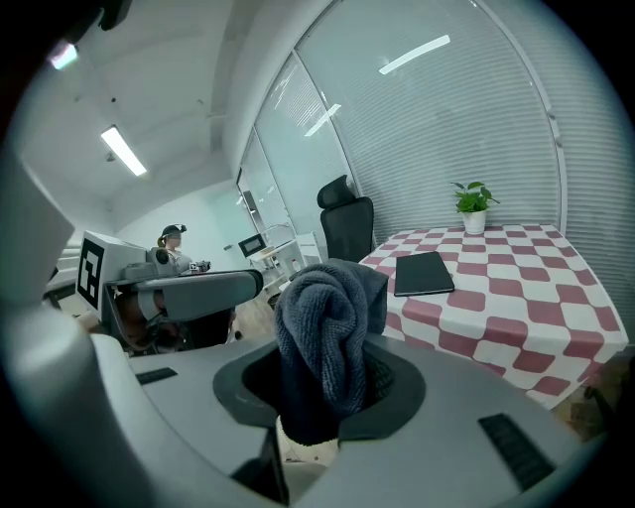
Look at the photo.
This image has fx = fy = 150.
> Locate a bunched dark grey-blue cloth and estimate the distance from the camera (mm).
(327, 327), 75 millimetres
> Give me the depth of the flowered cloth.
I can't see the flowered cloth here.
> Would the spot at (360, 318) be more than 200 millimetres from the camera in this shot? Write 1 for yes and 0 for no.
0
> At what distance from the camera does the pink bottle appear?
I can't find the pink bottle in this picture.
